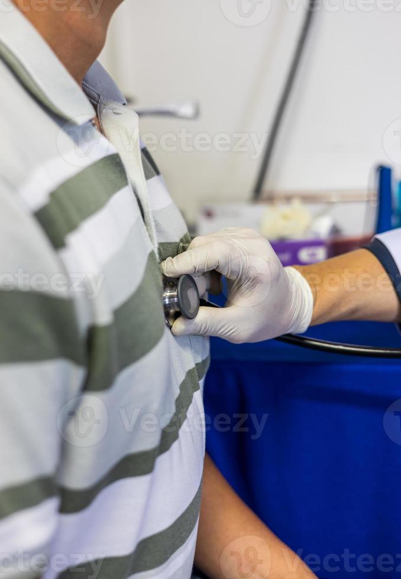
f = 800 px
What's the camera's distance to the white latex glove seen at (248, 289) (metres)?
That's 0.84 metres.
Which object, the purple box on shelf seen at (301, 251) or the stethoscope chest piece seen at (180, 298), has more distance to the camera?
Looks like the purple box on shelf.
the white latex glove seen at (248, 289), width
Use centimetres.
Approximately 11 centimetres.
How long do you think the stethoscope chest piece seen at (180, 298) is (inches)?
Probably 2 inches.
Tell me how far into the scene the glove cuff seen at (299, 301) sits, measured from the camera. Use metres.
Somewhere near 0.90 metres.
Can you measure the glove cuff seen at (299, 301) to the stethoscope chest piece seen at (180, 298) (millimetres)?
Estimated: 210 millimetres.
